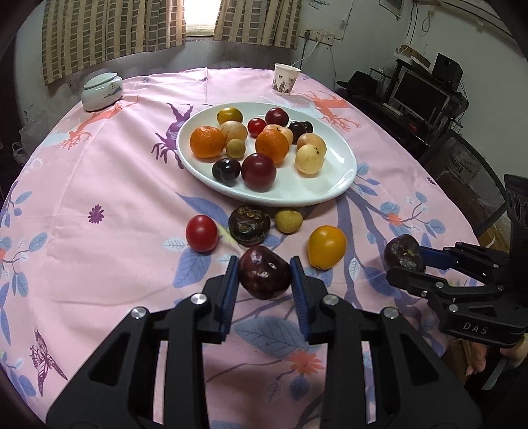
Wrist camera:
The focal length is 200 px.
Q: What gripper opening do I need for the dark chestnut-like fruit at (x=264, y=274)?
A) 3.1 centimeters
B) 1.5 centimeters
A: A
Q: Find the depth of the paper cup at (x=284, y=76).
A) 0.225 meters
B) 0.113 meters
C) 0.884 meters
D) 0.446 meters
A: D
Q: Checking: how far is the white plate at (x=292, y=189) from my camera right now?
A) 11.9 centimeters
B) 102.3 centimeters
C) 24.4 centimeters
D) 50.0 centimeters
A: C
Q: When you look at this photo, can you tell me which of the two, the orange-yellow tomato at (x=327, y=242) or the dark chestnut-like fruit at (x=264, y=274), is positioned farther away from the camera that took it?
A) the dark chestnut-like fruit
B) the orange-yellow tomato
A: B
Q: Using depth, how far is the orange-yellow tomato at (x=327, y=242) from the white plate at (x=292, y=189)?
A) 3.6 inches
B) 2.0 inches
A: A
